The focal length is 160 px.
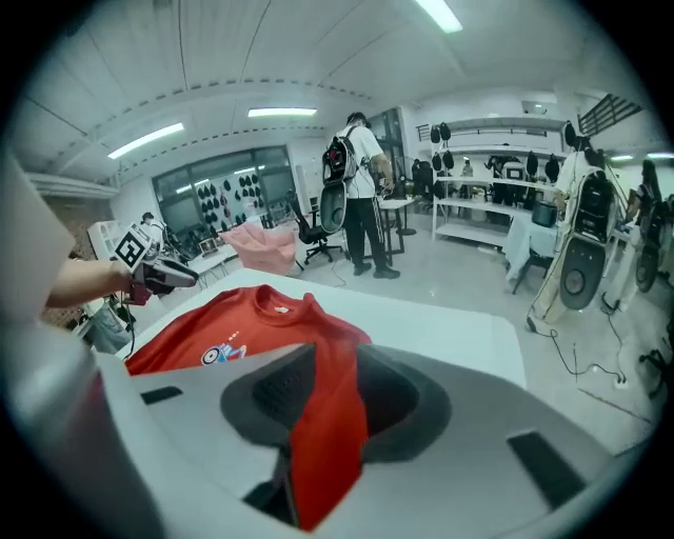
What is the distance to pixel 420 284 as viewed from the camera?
1546 millimetres

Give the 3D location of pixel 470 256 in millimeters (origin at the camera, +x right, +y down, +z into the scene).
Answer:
(1855, -147, 1801)

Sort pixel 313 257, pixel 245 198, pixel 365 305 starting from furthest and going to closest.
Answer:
pixel 245 198 → pixel 313 257 → pixel 365 305

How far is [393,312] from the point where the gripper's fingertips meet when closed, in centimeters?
19.8

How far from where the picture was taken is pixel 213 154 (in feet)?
9.188

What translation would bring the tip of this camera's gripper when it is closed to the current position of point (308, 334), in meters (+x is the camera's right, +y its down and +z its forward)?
(-0.036, 0.054, 0.132)

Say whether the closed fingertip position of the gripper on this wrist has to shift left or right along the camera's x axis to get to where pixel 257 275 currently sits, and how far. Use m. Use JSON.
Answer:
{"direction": "left", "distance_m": 0.260}

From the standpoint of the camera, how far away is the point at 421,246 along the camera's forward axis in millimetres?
2314

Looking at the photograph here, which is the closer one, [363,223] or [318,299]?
[318,299]

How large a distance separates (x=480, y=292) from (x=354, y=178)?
1.620m

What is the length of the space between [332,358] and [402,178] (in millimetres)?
3111

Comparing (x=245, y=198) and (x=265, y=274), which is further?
(x=245, y=198)

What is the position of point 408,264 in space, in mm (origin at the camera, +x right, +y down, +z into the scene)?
(932, -29, 1933)

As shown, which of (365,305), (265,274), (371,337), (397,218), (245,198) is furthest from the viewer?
(245,198)

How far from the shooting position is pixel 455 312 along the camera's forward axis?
0.756ft

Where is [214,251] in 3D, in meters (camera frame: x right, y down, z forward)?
(-2.924, -0.385, 3.292)

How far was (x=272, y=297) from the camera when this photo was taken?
0.336 meters

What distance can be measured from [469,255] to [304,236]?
236.1cm

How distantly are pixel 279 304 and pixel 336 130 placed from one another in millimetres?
5266

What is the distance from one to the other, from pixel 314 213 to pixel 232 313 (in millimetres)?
2560

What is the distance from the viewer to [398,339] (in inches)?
8.52

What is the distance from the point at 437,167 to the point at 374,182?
1455 millimetres

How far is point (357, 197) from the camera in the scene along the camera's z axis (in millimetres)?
1356

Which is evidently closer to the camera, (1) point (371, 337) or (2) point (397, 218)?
(1) point (371, 337)

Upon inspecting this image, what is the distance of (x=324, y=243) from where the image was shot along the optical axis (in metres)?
2.670

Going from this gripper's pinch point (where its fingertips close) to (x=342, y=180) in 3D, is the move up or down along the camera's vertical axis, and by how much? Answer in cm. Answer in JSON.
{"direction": "up", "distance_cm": 78.5}

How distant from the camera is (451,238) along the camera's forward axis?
7.809 feet
